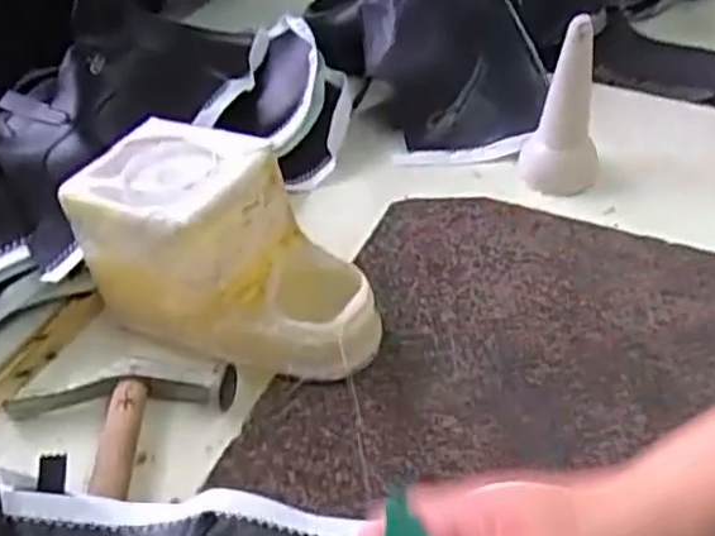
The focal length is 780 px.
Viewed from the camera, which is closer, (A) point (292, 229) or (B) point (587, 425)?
(B) point (587, 425)

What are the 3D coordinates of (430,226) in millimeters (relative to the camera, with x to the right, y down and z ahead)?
(61, -34, 645)

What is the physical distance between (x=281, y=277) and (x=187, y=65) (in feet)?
0.985

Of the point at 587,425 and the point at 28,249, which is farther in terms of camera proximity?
the point at 28,249

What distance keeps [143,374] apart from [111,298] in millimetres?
79

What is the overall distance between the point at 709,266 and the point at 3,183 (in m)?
0.551

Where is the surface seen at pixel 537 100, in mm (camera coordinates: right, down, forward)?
(179, -167, 775)

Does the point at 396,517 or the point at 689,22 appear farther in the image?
the point at 689,22

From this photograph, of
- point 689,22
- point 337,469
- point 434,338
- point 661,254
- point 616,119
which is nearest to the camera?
point 337,469

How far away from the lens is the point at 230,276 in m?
0.520

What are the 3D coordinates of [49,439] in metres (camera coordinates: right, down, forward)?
(-0.208, 0.116, 0.538)

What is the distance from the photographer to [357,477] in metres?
0.477

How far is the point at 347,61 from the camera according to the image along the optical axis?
0.826m

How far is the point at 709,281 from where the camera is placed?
0.591 meters

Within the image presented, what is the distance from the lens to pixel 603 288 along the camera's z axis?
1.927ft

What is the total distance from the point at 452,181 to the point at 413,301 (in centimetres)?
18.3

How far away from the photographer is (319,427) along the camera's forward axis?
50.5 centimetres

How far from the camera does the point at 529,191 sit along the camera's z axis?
0.703 metres

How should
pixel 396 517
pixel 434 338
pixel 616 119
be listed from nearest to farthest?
pixel 396 517 → pixel 434 338 → pixel 616 119

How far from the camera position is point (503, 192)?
0.701 metres

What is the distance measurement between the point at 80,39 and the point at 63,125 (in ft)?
0.280

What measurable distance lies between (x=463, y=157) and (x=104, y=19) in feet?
1.139

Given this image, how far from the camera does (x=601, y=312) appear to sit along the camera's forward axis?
57.0 cm
